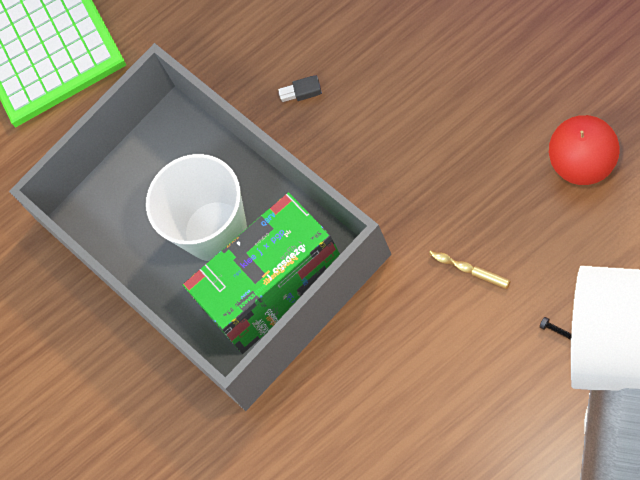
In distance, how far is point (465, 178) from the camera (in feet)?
4.97

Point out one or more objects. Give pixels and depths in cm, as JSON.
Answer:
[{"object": "box", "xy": [263, 272], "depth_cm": 143.8}, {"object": "cup", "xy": [197, 205], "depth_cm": 154.8}]

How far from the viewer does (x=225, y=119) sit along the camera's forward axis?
154.8 centimetres

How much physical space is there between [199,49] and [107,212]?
0.19m

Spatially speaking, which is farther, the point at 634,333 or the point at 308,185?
the point at 308,185

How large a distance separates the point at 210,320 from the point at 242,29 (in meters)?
0.31

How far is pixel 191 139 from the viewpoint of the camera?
1.59 m

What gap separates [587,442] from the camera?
1116mm

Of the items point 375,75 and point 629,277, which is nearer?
point 629,277

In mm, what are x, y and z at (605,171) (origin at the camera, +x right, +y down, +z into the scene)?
(259, -62, 1453)

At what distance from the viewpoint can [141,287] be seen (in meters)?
1.54

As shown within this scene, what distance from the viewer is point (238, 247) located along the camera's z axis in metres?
1.45

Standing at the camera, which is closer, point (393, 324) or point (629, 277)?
point (629, 277)

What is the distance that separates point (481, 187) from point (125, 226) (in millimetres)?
349

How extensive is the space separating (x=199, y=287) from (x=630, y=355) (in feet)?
1.65

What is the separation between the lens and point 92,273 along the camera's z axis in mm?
1558

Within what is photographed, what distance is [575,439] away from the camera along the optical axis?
1.41 meters

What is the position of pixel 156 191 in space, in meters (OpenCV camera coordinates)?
(-0.152, -0.045, 1.490)
